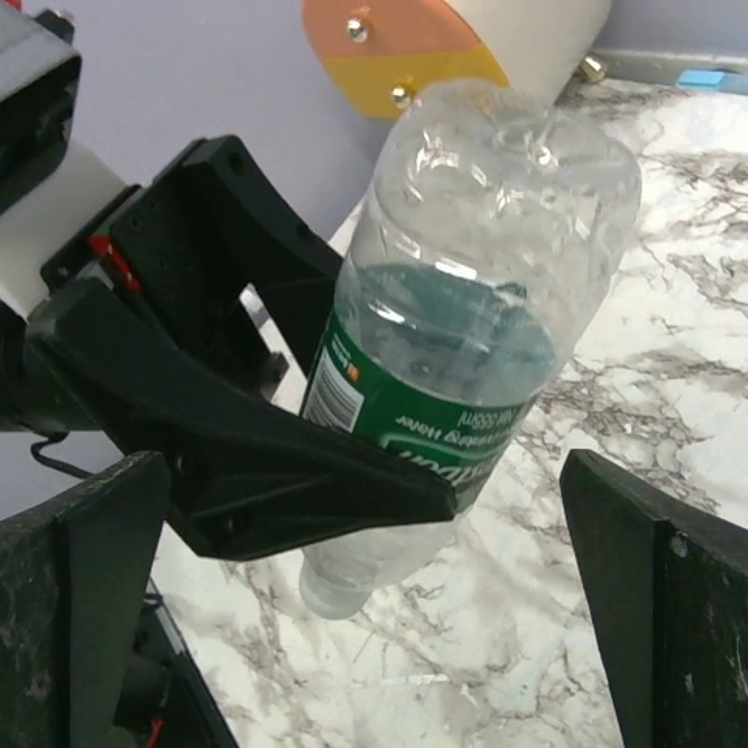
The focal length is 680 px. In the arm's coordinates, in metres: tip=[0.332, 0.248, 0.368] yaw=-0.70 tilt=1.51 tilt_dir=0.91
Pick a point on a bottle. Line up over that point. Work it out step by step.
Bottle: pixel (494, 229)
Going straight down, the gripper lands at: (705, 705)
Error right in the picture ≈ 0.042 m, ignoring height (the point only appears left of the landing spot because of the viewpoint)
Error up in the picture ≈ 0.042 m
Picture right, in the arm's axes = (cos(yaw), sin(yaw)) = (cos(-0.70), sin(-0.70)) = (0.765, -0.644)
Picture up, in the arm's axes = (-sin(yaw), cos(yaw)) = (0.644, 0.765)
Move = error right × picture right + error up × picture up = 0.042 × (0.765, -0.644) + 0.042 × (0.644, 0.765) = (0.059, 0.005) m
Goal = tip + move = (0.332, 0.248) + (0.059, 0.005) = (0.391, 0.253) m
Distance to move = √(0.059² + 0.005²) = 0.059 m
Lined up before moving (within 0.02 m)? 0.059 ≥ 0.02, so no
